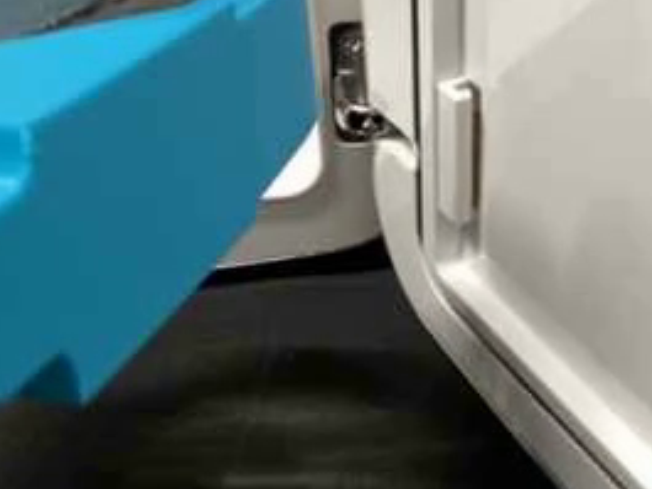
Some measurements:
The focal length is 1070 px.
* **the surface at 549,195 distance from viewpoint (centimeters):** 21.2
* **the surface at 20,463 distance from viewpoint (centimeters):** 27.0
* **the surface at 594,124 distance from viewpoint (centimeters):** 19.1
* **the surface at 544,426 distance from viewpoint (centimeters):** 23.5
* **the surface at 365,202 distance from viewpoint (centimeters):** 30.0
* **the surface at 306,364 distance from viewpoint (centimeters):** 28.4
* **the surface at 549,195 ↔ the surface at 594,124 distance (centimeters):** 2.5
* **the surface at 365,202 distance from the surface at 20,463 (centimeters):** 10.7
